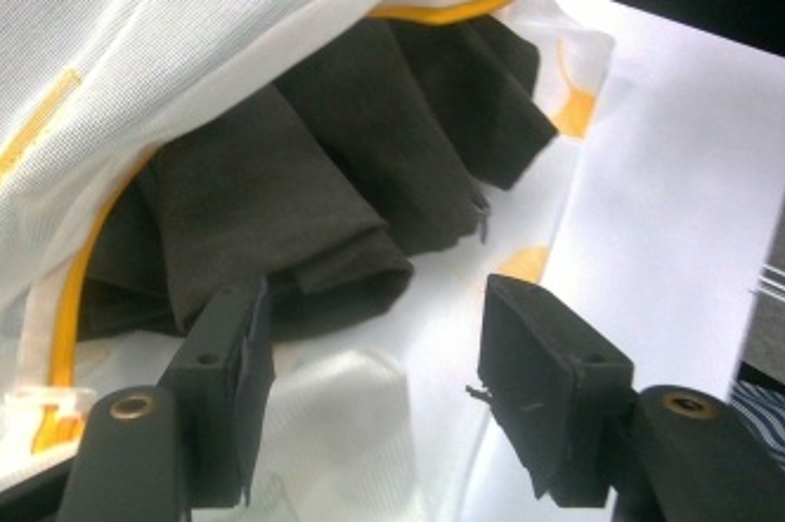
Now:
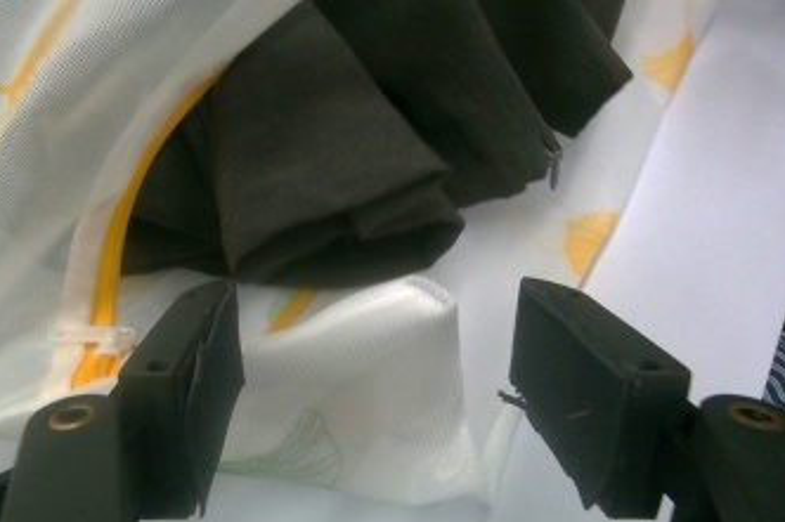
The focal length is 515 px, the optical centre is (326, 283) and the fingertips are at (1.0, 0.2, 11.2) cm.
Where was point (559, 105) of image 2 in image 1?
[494, 159]
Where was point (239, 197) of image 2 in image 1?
[183, 259]
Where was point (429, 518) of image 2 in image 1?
out of view
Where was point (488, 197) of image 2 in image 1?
[422, 250]
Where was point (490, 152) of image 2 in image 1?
[424, 208]
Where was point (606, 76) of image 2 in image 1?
[535, 132]
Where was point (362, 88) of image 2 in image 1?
[304, 147]
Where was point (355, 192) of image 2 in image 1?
[295, 250]
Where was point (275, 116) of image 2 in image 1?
[218, 179]
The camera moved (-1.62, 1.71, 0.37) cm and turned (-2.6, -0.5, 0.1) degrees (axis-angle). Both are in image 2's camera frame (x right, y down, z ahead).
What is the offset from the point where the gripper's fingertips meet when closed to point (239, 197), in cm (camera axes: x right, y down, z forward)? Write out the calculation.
In image 1: (183, 259)
Lens distortion: small
Corrected for the turn = (183, 259) rotated by (2.6, 0.5, -0.1) degrees = (187, 236)
Shift in x = 187 − 239 = -52 px
Pixels from centre = 187 − 326 = -139 px
Depth = (focal length × move right − pixels from centre × move ahead) / shift = (515 × (-1.62) − (-139) × 0.37) / (-52) = (-834.3 − (-51.43)) / (-52) = -782.87 / (-52) = 15.1 cm
Right of the camera = (x − centre x) × depth / focal length = (239 − 326) × 15.1 / 515 = -2.6 cm
Down from the camera = (y − centre y) × depth / focal length = (197 − 283) × 15.1 / 515 = -2.5 cm
Offset = (right, down, depth) − fingertips = (-2.6, -2.5, 15.1) − (1.0, 0.2, 11.2) = (-3.6, -2.7, 3.9) cm
Would the fingertips close on that exact spot? no
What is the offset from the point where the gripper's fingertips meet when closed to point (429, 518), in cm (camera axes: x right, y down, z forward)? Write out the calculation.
In image 1: out of view, so can't triangulate
Depth by eye ≈ 16.3 cm
Right of the camera = (x − centre x) × depth / focal length = (429 − 326) × 16.3 / 515 = 3.3 cm
Down from the camera = (y − centre y) × depth / focal length = (518 − 283) × 16.3 / 515 = 7.4 cm
Offset = (right, down, depth) − fingertips = (3.3, 7.4, 16.3) − (1.0, 0.2, 11.2) = (2.3, 7.2, 5.1) cm
Would the fingertips close on that exact spot? no
